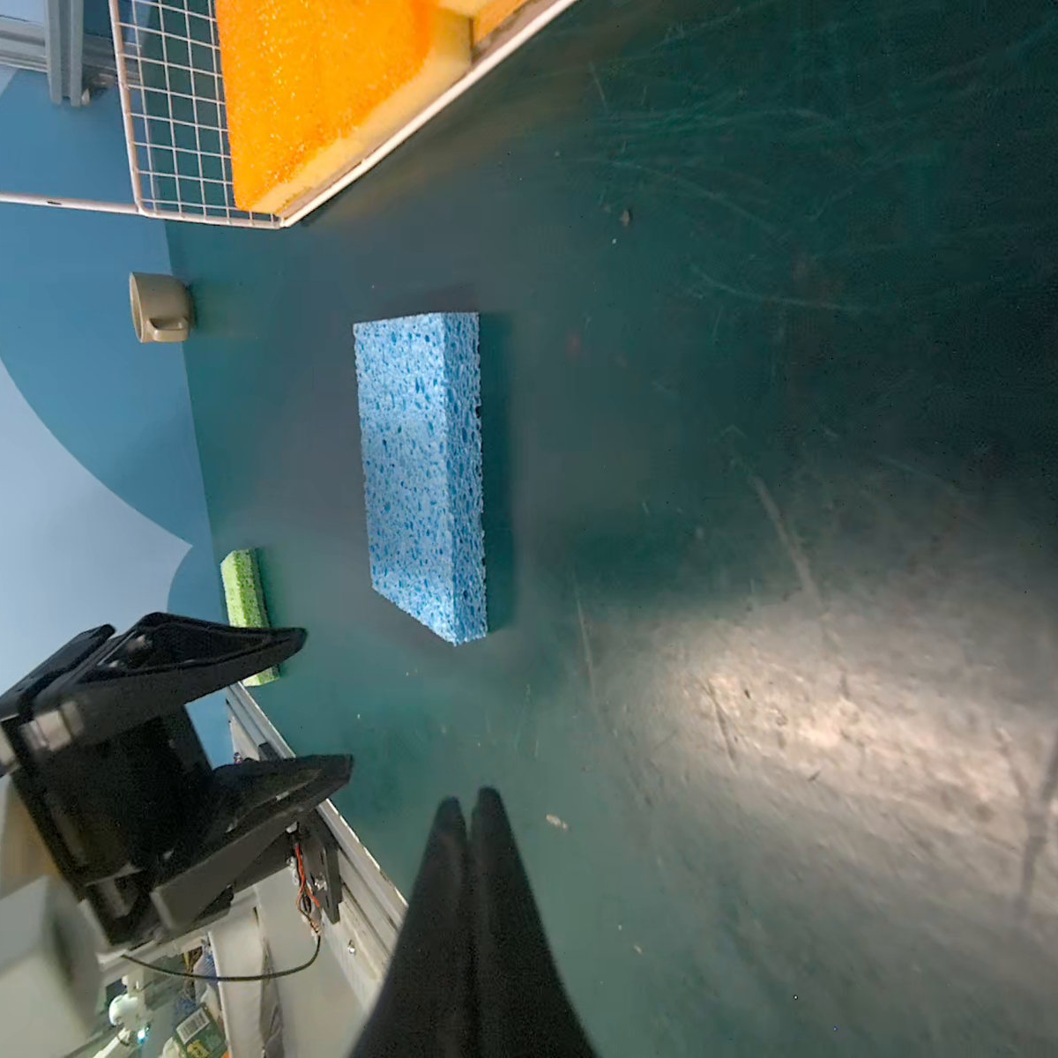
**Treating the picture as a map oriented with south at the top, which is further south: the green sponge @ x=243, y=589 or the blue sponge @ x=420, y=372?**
The blue sponge.

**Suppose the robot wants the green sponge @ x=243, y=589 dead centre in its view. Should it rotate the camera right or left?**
Left.

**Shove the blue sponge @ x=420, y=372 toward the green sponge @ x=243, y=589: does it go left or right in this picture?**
Left.

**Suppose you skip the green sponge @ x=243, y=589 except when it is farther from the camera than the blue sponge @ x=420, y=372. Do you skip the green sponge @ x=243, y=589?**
No.

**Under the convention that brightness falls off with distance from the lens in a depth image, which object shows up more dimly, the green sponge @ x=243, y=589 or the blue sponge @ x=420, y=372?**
The green sponge.

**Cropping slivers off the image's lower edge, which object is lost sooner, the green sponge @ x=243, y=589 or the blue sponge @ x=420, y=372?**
The green sponge.

